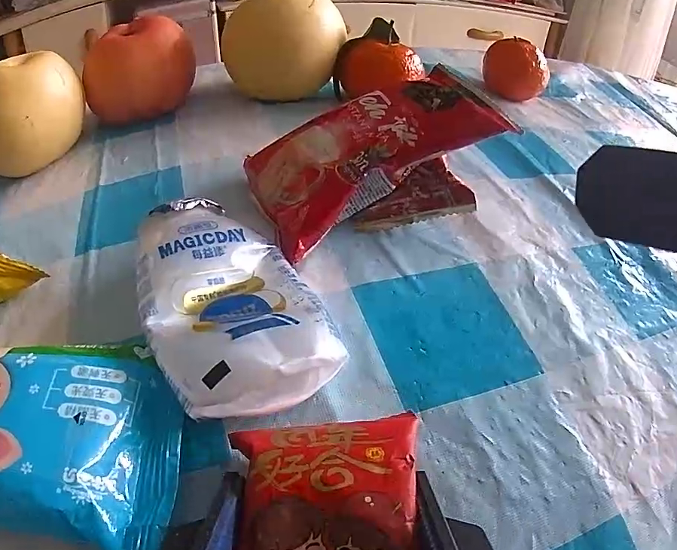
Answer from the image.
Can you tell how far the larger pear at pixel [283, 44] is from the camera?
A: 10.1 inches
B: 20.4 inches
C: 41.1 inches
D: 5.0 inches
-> A: 10.1 inches
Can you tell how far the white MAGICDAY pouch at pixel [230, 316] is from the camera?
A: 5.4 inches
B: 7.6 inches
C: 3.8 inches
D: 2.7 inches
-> A: 5.4 inches
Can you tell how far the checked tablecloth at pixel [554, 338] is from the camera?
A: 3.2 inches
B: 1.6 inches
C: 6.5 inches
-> C: 6.5 inches
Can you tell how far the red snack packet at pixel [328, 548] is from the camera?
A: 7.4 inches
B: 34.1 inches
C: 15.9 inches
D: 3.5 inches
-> D: 3.5 inches
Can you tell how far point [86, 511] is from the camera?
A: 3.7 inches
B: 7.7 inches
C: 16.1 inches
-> A: 3.7 inches
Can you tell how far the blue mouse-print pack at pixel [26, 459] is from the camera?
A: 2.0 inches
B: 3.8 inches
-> B: 3.8 inches
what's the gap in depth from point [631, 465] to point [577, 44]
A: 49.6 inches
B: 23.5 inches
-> A: 49.6 inches
